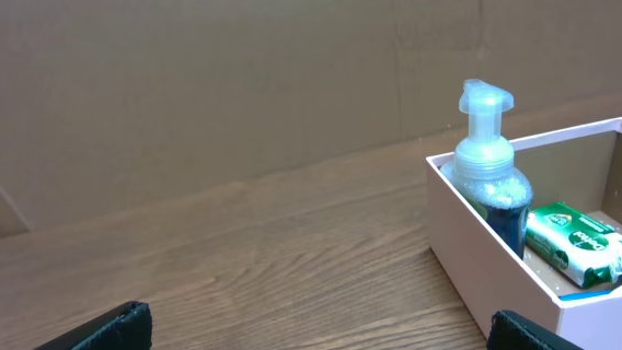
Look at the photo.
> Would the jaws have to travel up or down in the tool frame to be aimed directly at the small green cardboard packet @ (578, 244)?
down
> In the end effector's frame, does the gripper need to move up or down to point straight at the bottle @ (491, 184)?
down
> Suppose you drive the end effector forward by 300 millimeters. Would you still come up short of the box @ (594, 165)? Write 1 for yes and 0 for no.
0
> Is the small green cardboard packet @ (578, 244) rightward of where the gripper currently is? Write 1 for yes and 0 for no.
1
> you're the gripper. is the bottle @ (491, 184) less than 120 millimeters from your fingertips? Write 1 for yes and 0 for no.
0
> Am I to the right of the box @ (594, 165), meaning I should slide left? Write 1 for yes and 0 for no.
0
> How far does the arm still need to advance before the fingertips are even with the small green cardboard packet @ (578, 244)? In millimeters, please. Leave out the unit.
178
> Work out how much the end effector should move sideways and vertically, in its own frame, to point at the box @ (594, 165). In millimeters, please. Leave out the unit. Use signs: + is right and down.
266, 49
